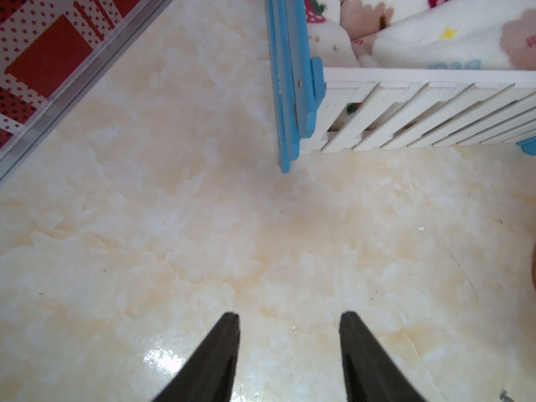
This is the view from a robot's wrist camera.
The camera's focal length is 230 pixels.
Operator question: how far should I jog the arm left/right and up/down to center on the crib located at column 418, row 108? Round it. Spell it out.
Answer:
right: four inches, then up: three inches
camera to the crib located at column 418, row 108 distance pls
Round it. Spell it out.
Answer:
six inches
